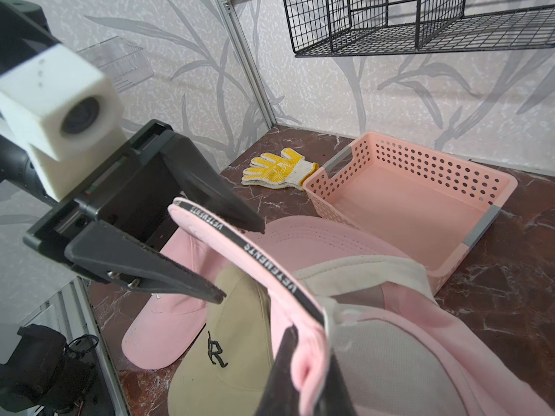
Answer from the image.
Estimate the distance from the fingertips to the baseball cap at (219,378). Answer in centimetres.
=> Roughly 36.2 centimetres.
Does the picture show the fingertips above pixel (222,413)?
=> Yes.
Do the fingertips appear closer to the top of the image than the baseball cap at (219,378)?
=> Yes.
